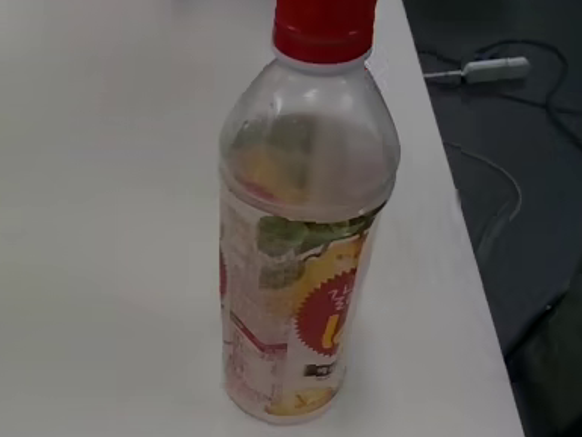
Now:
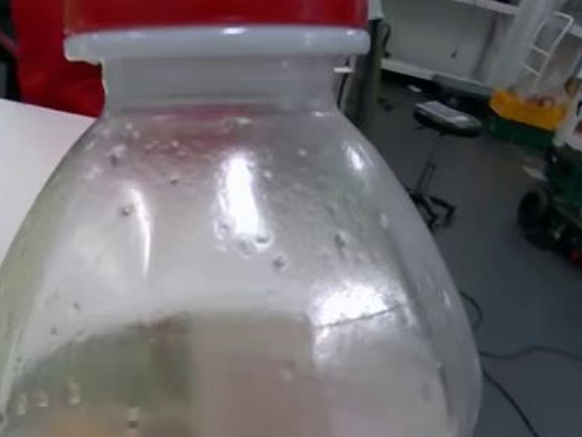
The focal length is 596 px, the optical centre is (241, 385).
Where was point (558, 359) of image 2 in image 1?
out of view
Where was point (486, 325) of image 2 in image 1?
[572, 79]
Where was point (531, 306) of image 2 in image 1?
out of view
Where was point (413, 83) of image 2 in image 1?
out of view
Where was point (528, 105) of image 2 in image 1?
out of view
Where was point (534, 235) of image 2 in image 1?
out of view
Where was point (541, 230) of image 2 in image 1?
out of view
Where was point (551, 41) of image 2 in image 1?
out of view
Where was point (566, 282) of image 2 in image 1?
out of view
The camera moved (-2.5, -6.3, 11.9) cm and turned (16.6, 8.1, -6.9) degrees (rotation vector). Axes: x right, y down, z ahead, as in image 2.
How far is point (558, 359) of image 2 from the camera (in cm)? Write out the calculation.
Match in image 1: out of view, so can't triangulate
Estimated depth ≈ 218.7 cm
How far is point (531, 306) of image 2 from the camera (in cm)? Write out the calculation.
Match in image 1: out of view, so can't triangulate
Estimated depth ≈ 247.3 cm
